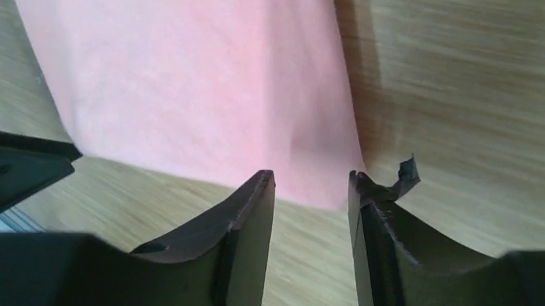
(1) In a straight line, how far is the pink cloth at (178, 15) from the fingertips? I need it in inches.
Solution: 3.7
